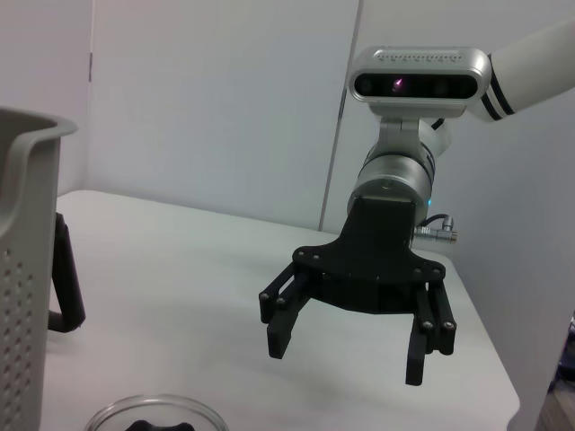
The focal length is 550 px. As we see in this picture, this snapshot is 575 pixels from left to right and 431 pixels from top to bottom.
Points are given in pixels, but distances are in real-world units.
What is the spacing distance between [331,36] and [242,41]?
0.127 meters

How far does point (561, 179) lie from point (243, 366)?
544 mm

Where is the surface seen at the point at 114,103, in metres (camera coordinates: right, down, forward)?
(-0.252, -0.174, 0.829)

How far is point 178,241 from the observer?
69.2cm

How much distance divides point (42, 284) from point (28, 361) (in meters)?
0.041

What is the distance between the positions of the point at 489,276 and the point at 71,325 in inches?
23.90

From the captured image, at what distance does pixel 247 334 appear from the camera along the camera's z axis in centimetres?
49.0

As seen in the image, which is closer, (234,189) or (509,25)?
(509,25)

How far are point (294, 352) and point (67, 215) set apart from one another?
41.0 cm

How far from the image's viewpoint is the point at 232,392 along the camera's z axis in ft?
1.328

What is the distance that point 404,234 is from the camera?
1.147 ft

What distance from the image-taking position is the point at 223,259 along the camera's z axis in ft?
2.152

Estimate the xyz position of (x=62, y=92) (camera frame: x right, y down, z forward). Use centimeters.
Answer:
(-30.7, -17.7, 77.3)

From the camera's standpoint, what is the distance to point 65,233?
0.403m

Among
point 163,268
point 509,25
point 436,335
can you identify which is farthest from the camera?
point 509,25

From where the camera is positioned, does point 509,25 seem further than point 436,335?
Yes

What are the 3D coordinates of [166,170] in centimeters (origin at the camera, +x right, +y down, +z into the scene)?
(-17.8, -7.6, 84.7)

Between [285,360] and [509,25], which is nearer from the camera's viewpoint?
[285,360]

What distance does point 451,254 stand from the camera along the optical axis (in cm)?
80.7

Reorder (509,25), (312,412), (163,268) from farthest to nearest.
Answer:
(509,25)
(163,268)
(312,412)

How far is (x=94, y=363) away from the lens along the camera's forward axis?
1.367 ft

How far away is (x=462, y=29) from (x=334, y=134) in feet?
0.709

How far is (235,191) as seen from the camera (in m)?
0.840
